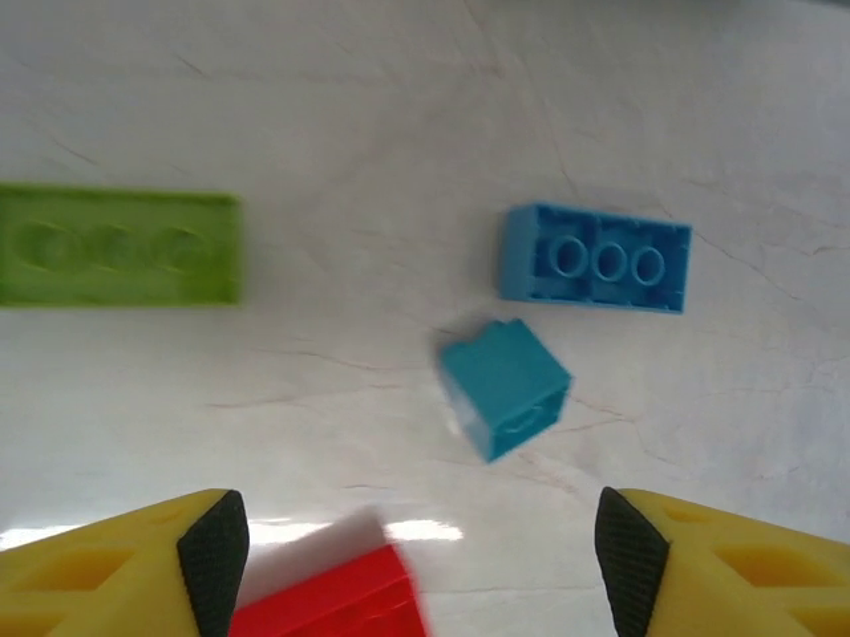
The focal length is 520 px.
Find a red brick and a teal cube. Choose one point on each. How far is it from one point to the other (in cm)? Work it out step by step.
Red brick: pixel (339, 597), depth ≈ 15.5 cm
Teal cube: pixel (505, 389), depth ≈ 16.0 cm
Difference in the image plane ≈ 8.0 cm
Depth difference = 16.0 - 15.5 = 0.5 cm
Straight-line distance = sqrt(difference in the image plane^2 + depth difference^2) = sqrt(8.0^2 + 0.5^2) = 8.0 cm
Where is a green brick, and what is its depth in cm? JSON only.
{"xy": [118, 246], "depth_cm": 13.9}
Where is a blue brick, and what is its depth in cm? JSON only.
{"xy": [598, 260], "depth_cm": 17.8}
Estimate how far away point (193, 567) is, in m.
0.073
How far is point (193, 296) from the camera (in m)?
0.146
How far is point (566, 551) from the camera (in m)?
0.203
